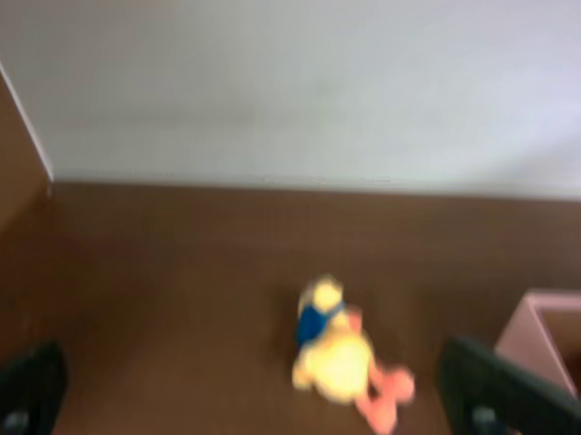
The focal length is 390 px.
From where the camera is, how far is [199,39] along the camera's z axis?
53.2 cm

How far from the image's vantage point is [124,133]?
64.5cm

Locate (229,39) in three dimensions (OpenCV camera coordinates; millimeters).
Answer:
(-84, -243, 528)

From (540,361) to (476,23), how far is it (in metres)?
0.382

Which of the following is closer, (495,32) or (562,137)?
(495,32)

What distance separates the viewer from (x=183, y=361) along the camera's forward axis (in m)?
0.422

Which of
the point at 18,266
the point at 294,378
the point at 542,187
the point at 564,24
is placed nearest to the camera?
the point at 294,378

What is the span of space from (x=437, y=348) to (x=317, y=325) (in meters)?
0.139

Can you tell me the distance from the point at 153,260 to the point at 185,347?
0.160m

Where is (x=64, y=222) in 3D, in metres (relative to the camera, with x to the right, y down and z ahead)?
(-0.374, 0.009, 0.617)

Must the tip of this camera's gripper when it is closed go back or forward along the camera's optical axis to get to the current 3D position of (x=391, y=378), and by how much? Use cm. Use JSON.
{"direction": "forward", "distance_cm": 25.0}

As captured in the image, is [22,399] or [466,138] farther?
[466,138]

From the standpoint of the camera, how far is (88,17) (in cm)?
52.9

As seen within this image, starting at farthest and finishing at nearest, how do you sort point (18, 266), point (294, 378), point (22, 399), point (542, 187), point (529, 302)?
point (542, 187)
point (18, 266)
point (294, 378)
point (529, 302)
point (22, 399)

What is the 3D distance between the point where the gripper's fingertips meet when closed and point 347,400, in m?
0.333

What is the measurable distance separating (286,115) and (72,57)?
34.0 centimetres

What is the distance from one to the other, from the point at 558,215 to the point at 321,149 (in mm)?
350

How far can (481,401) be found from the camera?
0.271ft

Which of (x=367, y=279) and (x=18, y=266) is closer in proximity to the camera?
(x=367, y=279)

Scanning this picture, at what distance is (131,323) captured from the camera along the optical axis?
463mm

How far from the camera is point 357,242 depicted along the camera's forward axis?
562 millimetres

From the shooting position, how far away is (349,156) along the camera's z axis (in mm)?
626

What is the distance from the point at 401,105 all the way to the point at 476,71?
0.097 metres

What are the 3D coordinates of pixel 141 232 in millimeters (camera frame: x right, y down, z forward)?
(-233, 23, 592)

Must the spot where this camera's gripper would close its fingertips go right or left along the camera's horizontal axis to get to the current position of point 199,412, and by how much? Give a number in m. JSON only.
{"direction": "left", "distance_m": 0.081}

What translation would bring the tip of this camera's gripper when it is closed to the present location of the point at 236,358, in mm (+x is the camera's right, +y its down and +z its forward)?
(-50, 120, 331)

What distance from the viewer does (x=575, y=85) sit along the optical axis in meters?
0.521
